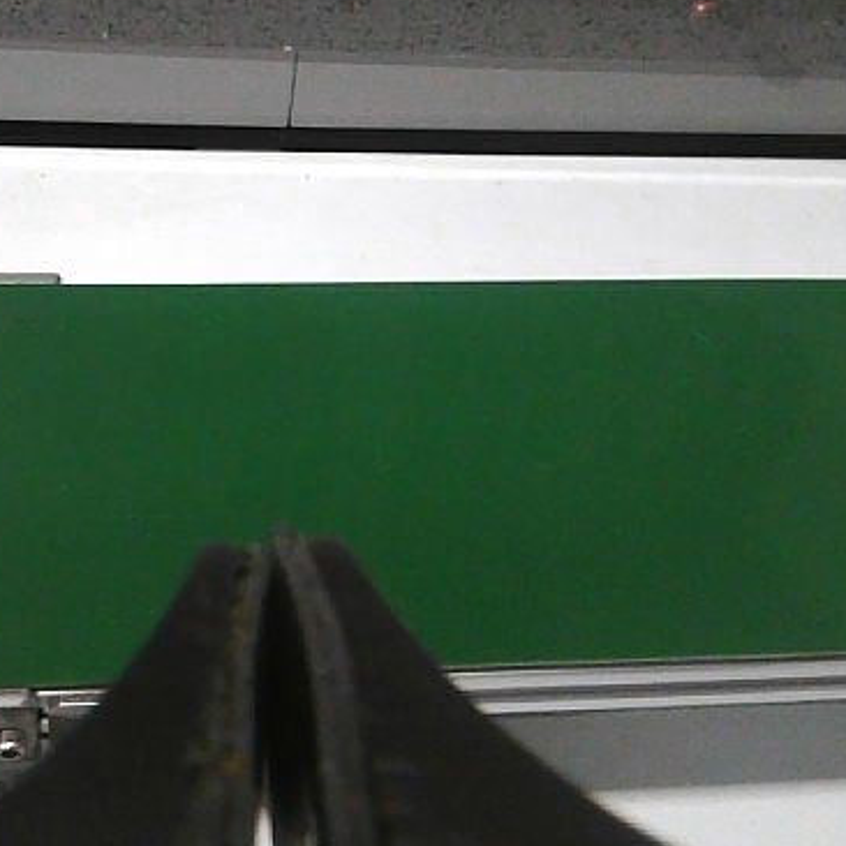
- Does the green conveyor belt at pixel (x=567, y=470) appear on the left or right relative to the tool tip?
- Right.
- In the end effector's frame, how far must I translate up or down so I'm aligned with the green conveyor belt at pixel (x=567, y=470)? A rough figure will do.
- Down 8 cm.
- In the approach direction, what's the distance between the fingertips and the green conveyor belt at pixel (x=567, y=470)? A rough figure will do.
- Roughly 21 cm.
